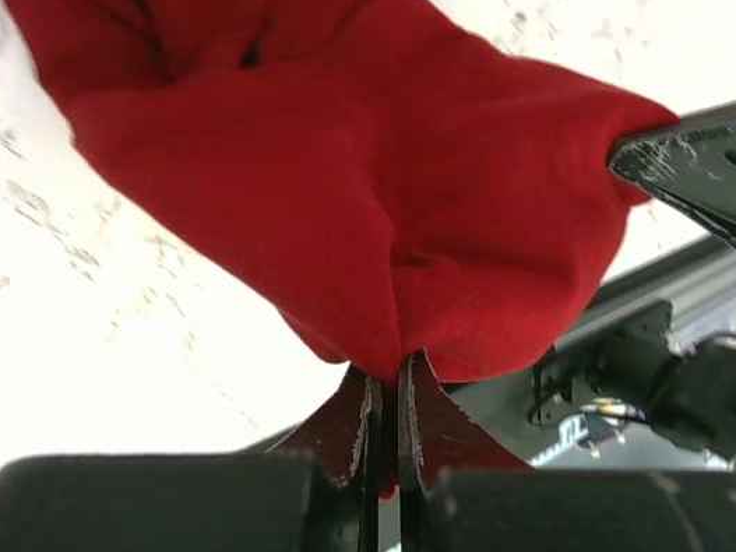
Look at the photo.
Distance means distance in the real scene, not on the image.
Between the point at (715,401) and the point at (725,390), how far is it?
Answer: 1.2 centimeters
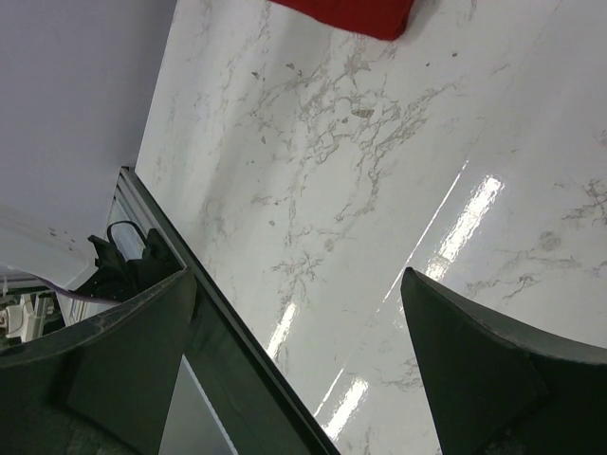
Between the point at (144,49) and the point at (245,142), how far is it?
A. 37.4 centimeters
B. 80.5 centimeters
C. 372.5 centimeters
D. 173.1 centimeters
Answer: A. 37.4 centimeters
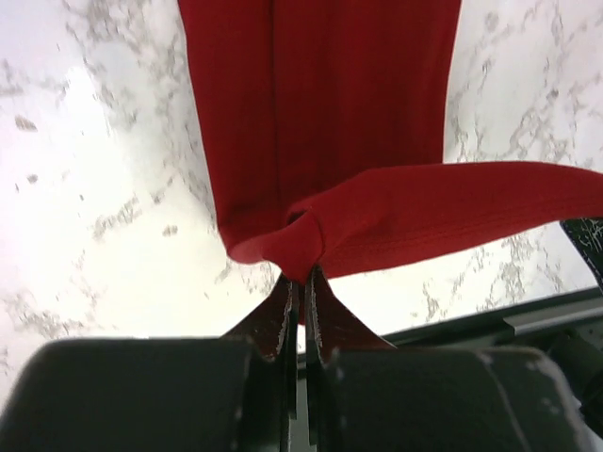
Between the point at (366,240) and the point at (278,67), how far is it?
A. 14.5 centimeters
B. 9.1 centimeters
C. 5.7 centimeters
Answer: A. 14.5 centimeters
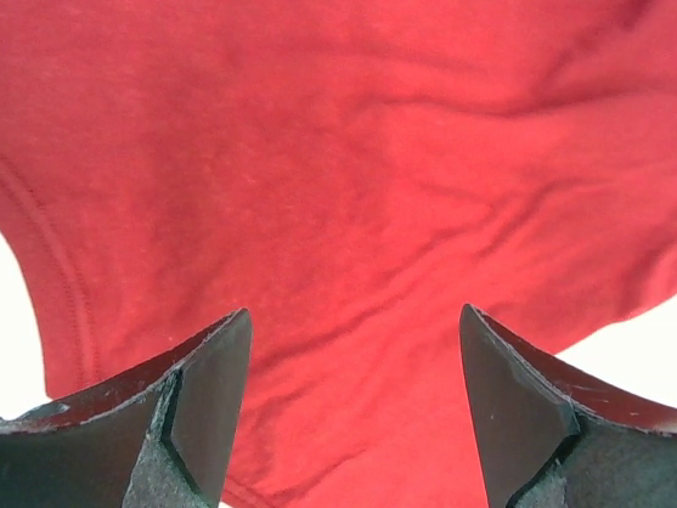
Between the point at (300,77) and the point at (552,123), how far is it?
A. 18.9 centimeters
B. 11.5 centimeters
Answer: A. 18.9 centimeters
